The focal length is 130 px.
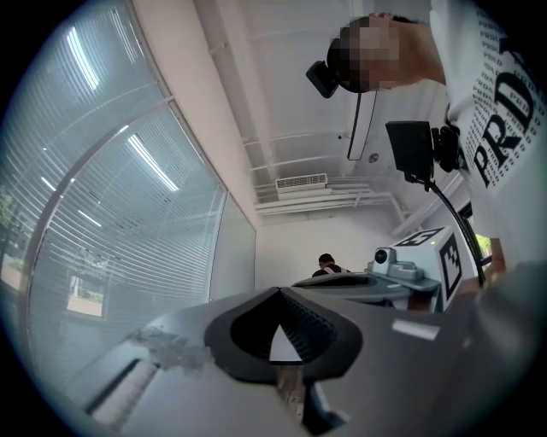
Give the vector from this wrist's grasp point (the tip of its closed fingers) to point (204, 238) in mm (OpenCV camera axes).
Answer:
(-572, 108, 842)

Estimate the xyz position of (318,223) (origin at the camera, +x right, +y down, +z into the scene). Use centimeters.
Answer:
(76.7, 8.4, 222.3)

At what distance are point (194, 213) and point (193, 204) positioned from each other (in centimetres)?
7.1

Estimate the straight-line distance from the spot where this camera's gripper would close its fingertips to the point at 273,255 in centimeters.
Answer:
204.2

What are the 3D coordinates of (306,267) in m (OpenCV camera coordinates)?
(0.497, 0.784, 1.950)

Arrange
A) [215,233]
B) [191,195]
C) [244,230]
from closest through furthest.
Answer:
[191,195] → [215,233] → [244,230]

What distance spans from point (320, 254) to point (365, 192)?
4.389 feet

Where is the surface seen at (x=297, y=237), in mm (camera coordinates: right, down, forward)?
(370, 327, 2155)

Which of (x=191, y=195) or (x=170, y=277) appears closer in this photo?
(x=170, y=277)

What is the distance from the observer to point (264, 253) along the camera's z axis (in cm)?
209.6

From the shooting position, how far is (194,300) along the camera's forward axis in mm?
724

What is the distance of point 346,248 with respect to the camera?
6.526ft

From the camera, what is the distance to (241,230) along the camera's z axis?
5.396 ft

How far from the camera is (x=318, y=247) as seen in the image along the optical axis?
2.06 meters

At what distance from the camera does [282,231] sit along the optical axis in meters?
2.22

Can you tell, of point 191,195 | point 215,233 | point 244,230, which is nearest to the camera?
point 191,195

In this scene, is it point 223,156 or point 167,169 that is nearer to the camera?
point 167,169

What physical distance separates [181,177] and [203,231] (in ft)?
1.47

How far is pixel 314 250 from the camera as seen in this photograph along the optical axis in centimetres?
204.3

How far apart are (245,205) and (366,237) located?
6.958 ft

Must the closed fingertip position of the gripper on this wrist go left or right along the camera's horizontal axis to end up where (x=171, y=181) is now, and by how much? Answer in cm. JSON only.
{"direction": "left", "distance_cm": 65.7}

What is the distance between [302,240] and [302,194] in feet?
2.53

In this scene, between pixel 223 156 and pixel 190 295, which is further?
pixel 223 156

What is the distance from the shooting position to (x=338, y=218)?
2.22 meters

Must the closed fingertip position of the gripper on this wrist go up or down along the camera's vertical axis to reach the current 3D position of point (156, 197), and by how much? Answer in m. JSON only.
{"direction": "up", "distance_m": 0.169}

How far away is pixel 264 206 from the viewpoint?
1.97m

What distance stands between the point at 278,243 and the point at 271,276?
0.56 m
